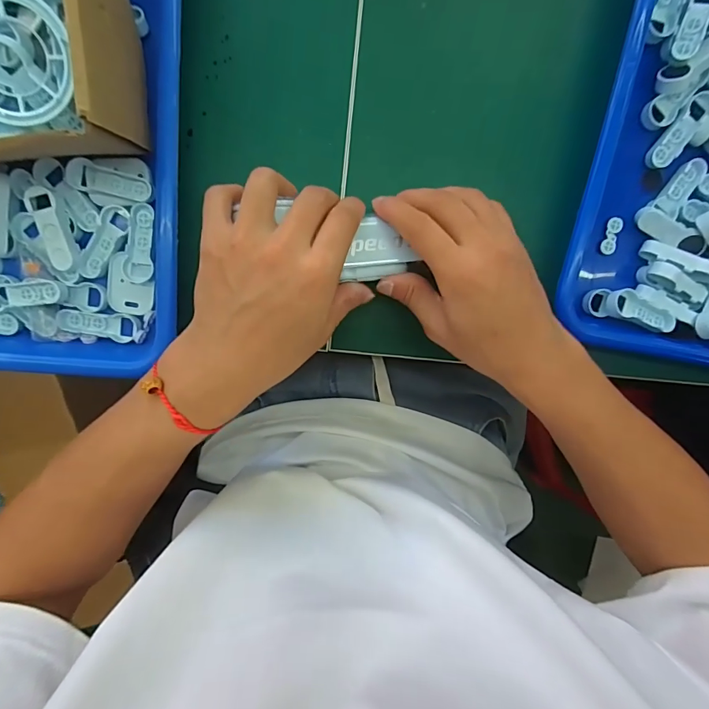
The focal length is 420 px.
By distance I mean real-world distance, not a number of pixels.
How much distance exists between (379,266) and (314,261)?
6.5 cm

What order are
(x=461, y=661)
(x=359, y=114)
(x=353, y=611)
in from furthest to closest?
1. (x=359, y=114)
2. (x=353, y=611)
3. (x=461, y=661)

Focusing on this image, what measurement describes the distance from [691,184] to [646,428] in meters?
0.170

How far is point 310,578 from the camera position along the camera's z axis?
0.239 metres

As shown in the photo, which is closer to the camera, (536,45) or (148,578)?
(148,578)

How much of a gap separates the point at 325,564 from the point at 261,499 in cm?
5.8

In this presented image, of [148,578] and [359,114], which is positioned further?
[359,114]

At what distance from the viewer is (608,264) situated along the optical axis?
0.295 m

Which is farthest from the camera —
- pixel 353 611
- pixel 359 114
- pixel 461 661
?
pixel 359 114

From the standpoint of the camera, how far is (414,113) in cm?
28.4

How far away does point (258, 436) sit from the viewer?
0.370 metres

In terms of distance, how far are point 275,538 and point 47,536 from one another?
125 millimetres

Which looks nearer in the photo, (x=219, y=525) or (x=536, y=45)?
(x=219, y=525)

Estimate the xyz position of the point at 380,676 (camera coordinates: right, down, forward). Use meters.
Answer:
(0.012, 0.151, 0.193)

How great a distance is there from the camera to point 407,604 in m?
0.230

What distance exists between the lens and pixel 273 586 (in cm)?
22.9

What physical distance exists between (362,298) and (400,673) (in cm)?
20.0

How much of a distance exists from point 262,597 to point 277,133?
0.919 ft

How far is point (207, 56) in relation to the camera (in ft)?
0.876

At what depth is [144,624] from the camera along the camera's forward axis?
189 mm

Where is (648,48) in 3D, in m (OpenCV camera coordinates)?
(0.194, -0.202, 0.272)

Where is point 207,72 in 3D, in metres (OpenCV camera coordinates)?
(-0.093, -0.179, 0.269)

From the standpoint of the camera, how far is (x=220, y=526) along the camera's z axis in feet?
0.810
